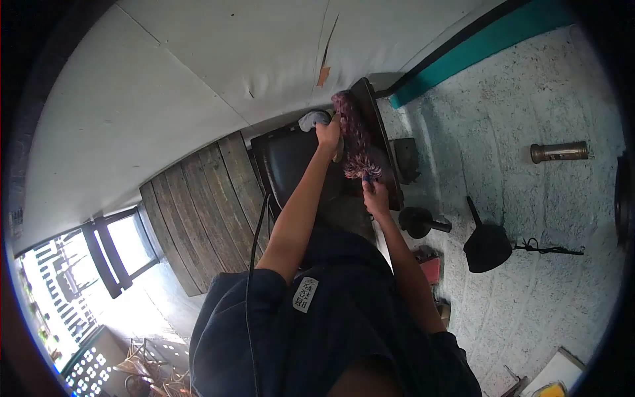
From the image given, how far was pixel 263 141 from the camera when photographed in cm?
95.5

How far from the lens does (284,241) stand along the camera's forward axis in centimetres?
34.0

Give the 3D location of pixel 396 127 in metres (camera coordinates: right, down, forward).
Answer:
(0.385, -0.378, 0.943)

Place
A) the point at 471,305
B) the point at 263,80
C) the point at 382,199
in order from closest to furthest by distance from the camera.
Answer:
the point at 263,80 < the point at 382,199 < the point at 471,305

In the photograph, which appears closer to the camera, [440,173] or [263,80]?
[263,80]

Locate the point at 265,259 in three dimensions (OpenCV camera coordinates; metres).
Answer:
(-0.092, 0.097, 0.319)

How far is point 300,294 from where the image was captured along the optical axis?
27.9cm

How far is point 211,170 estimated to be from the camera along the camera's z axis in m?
0.727

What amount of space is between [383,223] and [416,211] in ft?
1.854

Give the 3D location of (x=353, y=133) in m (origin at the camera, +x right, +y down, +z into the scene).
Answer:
(0.102, -0.211, 0.603)

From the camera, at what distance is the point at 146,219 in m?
0.983

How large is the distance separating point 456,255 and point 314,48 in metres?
0.982

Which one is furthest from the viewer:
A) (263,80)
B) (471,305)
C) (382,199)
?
(471,305)

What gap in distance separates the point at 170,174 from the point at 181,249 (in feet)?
1.125

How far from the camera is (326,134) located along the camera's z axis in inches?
18.96

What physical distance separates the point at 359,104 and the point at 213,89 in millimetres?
480

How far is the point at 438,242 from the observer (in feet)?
3.068

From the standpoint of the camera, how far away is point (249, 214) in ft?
2.540

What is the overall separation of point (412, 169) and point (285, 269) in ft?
2.606

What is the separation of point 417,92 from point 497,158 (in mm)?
439

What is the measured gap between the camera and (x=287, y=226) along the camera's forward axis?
14.24 inches

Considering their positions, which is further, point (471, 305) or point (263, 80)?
point (471, 305)
